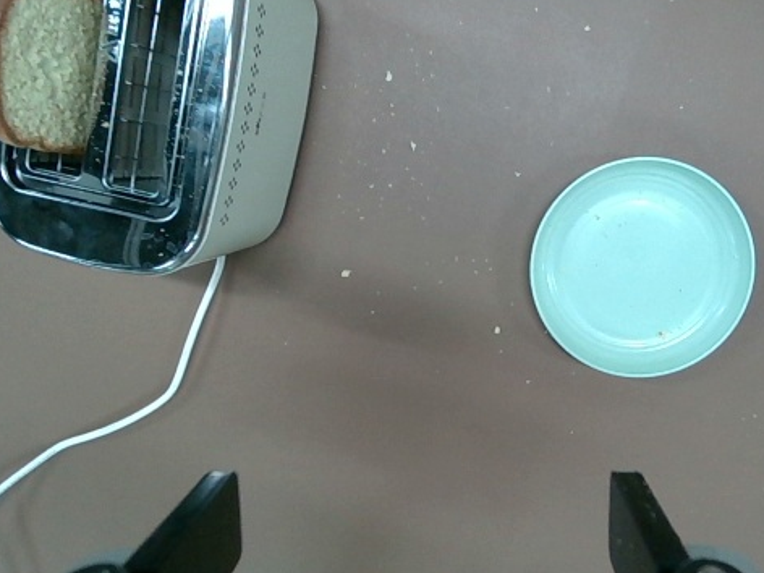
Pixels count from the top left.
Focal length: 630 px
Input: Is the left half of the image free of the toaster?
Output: no
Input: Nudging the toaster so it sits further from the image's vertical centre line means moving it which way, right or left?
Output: left
